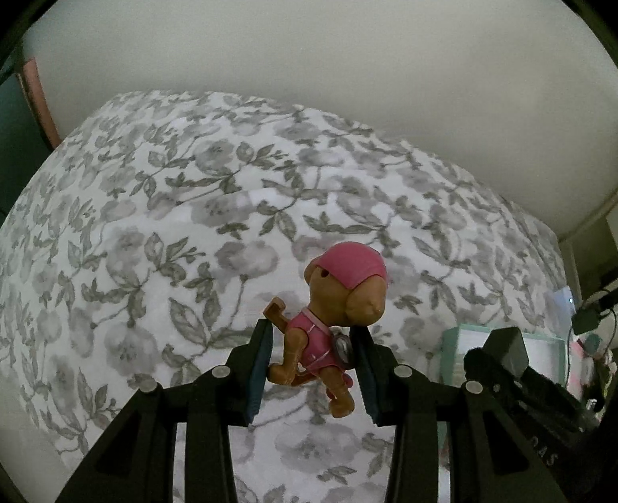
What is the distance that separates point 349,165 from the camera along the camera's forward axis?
1.088 feet

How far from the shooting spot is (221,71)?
38.8cm

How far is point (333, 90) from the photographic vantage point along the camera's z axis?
0.388 m

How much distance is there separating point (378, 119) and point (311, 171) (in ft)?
0.712

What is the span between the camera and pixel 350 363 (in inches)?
3.73

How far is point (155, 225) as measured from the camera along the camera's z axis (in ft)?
0.807

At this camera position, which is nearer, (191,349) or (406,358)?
(191,349)

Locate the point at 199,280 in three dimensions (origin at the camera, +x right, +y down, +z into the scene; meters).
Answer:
(-0.109, 0.028, 0.227)

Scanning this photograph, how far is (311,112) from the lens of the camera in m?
0.391

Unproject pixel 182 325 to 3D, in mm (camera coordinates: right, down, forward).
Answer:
(-121, 69, 203)

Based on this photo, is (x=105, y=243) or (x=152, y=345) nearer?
(x=152, y=345)

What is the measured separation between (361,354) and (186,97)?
1.818 feet

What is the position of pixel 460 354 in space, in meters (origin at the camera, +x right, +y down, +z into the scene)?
(0.161, 0.107, 0.207)

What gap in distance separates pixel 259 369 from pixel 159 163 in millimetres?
342

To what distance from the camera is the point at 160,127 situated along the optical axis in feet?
1.115

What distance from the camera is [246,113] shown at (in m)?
0.373

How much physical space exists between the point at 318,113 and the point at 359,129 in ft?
0.256

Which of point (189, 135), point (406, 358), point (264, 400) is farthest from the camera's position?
point (189, 135)

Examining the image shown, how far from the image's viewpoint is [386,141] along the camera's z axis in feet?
1.241

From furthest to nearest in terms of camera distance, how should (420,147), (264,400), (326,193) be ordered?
1. (420,147)
2. (326,193)
3. (264,400)

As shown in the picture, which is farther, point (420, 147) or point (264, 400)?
point (420, 147)

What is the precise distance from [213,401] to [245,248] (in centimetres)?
20.0

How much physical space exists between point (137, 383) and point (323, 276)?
0.213m
